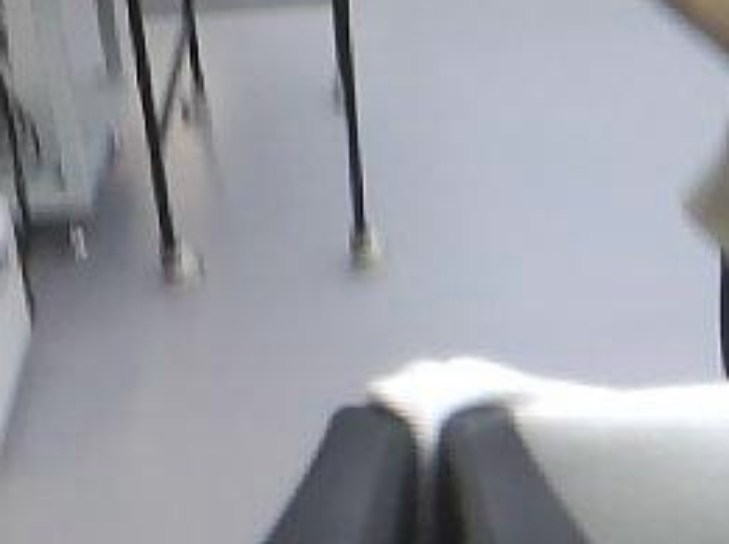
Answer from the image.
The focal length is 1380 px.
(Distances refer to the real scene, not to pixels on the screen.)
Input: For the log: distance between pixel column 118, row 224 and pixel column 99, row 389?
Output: 0.7 meters
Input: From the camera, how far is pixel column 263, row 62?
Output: 4.0 meters
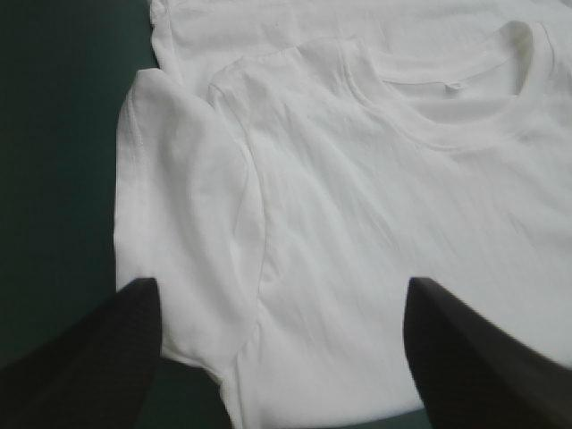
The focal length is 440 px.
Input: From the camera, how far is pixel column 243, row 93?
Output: 0.3 meters
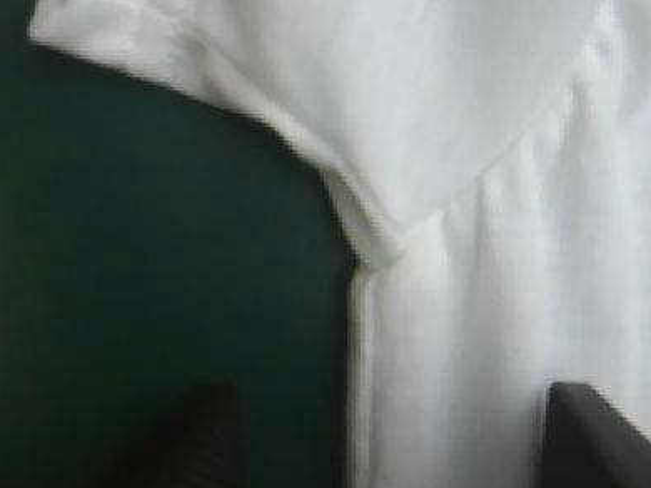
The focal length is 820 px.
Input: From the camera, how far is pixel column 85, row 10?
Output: 0.1 meters
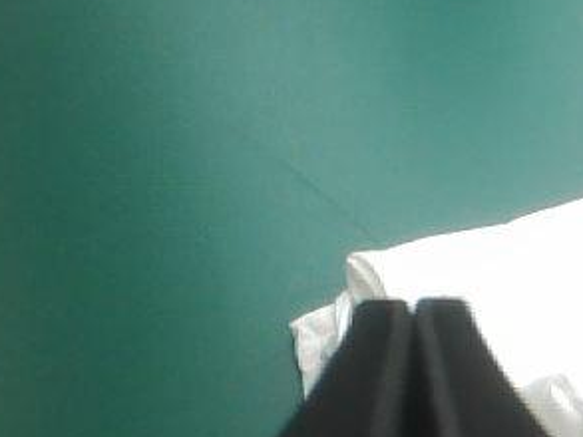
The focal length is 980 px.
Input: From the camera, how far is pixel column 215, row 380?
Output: 0.5 meters
